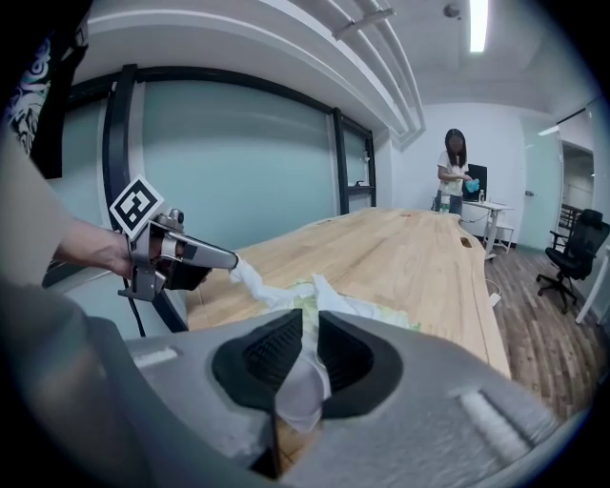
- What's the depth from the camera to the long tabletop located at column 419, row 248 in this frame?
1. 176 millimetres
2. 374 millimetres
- 2
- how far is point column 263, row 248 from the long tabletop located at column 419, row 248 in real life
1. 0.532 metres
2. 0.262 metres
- 1
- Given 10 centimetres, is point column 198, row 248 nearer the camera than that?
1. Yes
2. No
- 2
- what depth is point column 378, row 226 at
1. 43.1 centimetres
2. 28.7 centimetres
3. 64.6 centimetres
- 3
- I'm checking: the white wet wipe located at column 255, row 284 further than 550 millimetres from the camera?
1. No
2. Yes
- 1
